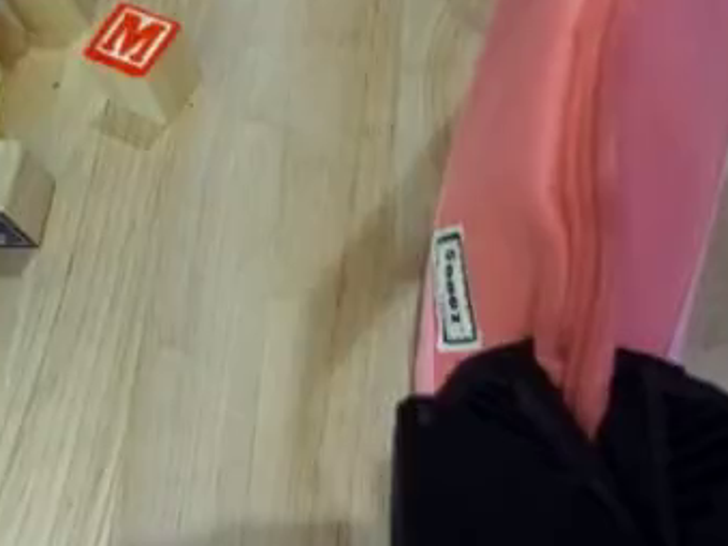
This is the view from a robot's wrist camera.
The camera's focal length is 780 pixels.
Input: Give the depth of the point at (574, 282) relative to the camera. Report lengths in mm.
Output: Its depth is about 161 millimeters.
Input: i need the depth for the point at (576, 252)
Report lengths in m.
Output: Roughly 0.162 meters.
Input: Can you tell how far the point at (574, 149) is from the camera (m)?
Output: The camera is 0.166 meters from the point at (574, 149).
